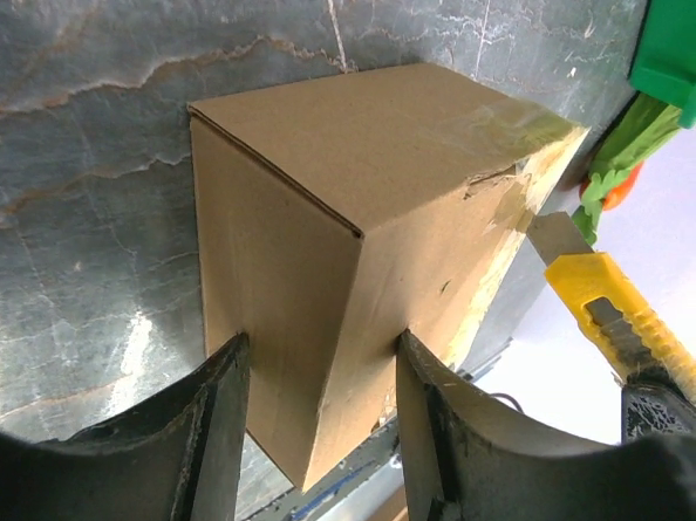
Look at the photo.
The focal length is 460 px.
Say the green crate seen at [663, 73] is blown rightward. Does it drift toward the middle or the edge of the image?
the edge
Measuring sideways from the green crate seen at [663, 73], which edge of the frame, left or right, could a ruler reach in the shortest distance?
right
